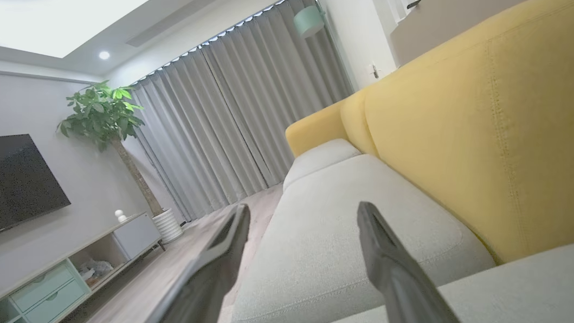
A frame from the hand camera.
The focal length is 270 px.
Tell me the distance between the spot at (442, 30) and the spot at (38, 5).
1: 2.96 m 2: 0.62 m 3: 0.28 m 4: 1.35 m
1: 2.96 m
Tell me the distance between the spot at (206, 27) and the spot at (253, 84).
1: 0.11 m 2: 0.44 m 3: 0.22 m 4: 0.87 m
4: 0.87 m
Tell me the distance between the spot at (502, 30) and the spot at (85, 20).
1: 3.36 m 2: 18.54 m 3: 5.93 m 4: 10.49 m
1: 3.36 m
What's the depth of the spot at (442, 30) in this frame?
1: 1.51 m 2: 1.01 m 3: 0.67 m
2: 1.01 m
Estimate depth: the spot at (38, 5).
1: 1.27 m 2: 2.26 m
2: 2.26 m
